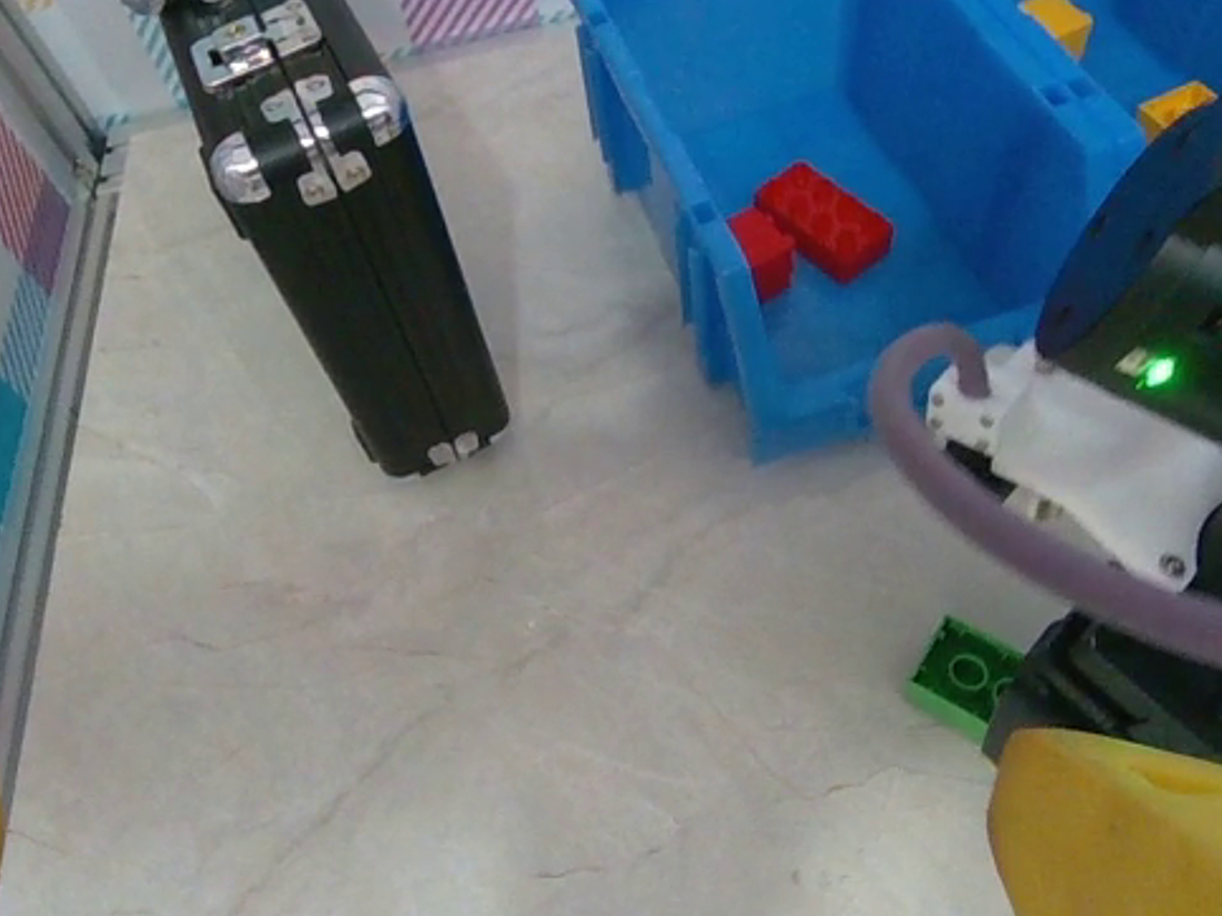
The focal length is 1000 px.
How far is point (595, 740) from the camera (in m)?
0.40
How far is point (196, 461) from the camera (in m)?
0.51
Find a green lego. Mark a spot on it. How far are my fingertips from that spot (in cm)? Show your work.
Where the fingertips would meet: pixel (492, 789), depth ~ 9.3 cm
Green lego: pixel (962, 671), depth ~ 36.6 cm
Ahead = object depth - fingertip depth = 36.6 - 9.3 = 27.3 cm
Right of the fingertips ~ 17.6 cm
Down from the fingertips ~ 6.1 cm
Distance = sqrt(ahead**2 + right**2 + down**2) = sqrt(27.3**2 + 17.6**2 + 6.1**2) = 33.0 cm
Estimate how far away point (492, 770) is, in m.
0.40
